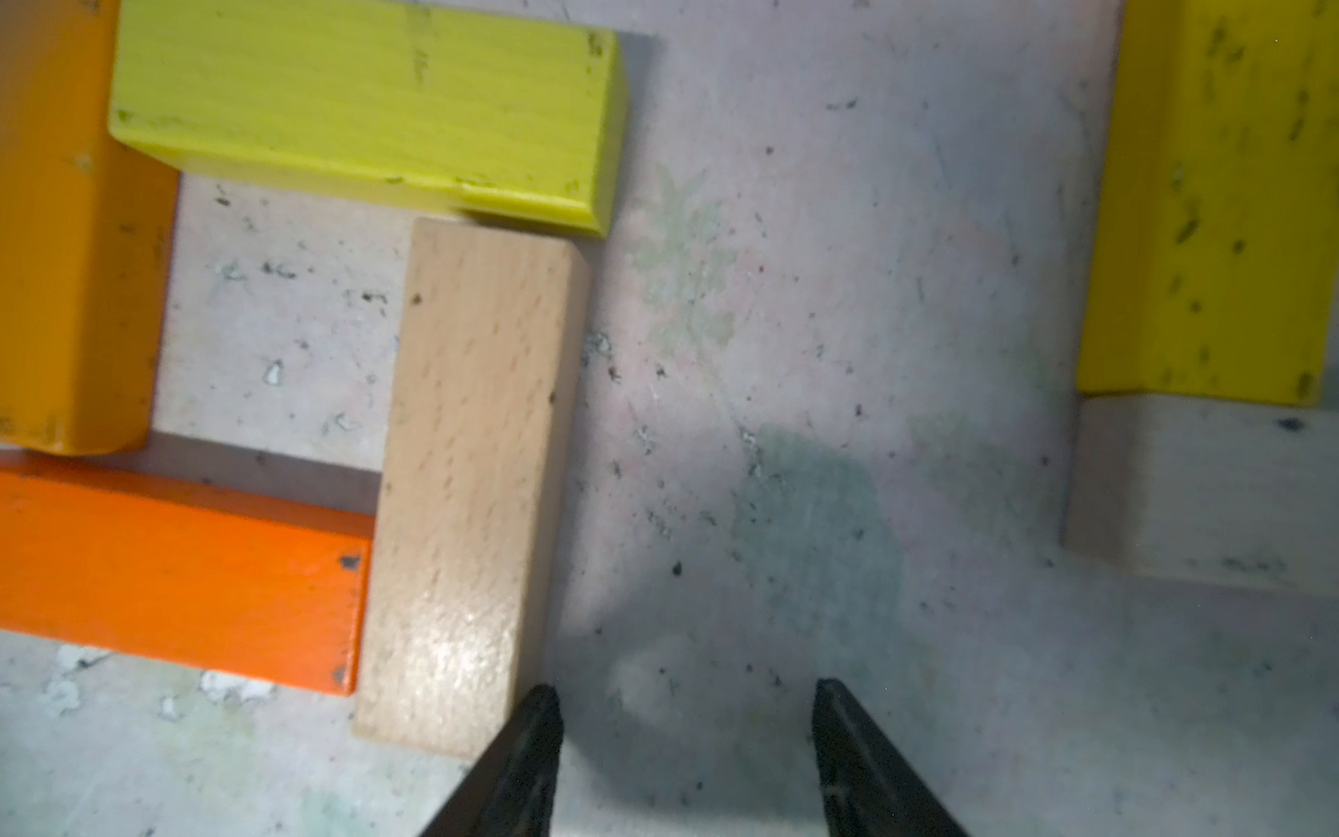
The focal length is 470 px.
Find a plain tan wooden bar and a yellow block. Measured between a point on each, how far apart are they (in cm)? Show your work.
Plain tan wooden bar: at (495, 289), depth ≈ 8.3 cm
Yellow block: at (1215, 257), depth ≈ 7.8 cm
Difference across the image ≈ 12.2 cm
Depth difference = 8.3 - 7.8 = 0.5 cm
Straight-line distance = √(difference across the image² + depth difference²) = √(12.2² + 0.5²) = 12.2 cm
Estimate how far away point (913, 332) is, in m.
0.092
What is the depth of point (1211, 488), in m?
0.079
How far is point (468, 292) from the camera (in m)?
0.084
